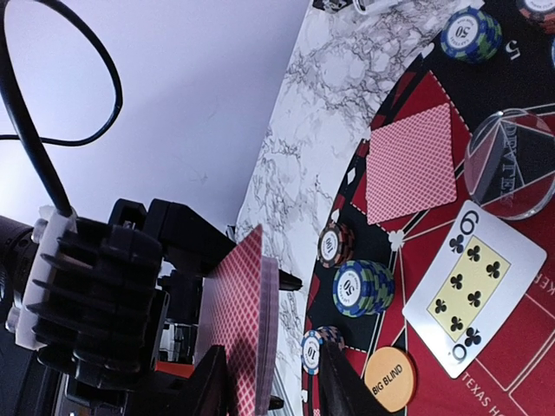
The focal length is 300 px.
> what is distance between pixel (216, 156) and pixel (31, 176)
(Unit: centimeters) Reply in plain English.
The vector from pixel (216, 156) to pixel (31, 176) has a length of 44.1 cm.
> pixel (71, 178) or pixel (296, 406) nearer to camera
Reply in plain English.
Looking at pixel (71, 178) and pixel (296, 406), the camera sits closer to pixel (296, 406).
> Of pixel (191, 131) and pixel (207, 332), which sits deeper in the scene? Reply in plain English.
Seen from the camera, of pixel (191, 131) and pixel (207, 332) the further one is pixel (191, 131).
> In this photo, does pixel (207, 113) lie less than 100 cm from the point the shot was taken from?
Yes.
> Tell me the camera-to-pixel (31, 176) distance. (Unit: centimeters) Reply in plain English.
Looking through the camera, pixel (31, 176) is about 53.0 cm away.
